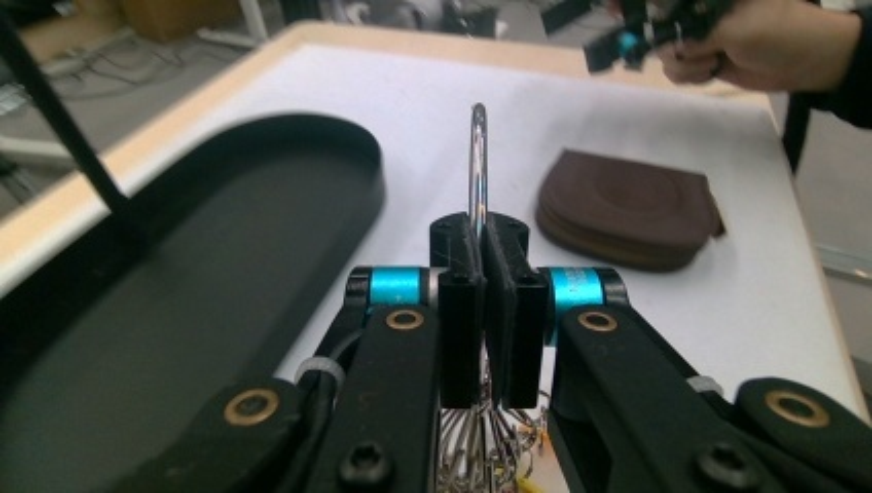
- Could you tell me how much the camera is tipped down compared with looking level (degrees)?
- 46 deg
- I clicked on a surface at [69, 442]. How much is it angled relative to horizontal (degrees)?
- 2 deg
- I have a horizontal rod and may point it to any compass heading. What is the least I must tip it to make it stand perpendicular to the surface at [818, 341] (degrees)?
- 90 deg
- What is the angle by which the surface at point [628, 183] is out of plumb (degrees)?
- 89 deg
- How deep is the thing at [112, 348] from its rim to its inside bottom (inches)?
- 1.0 in
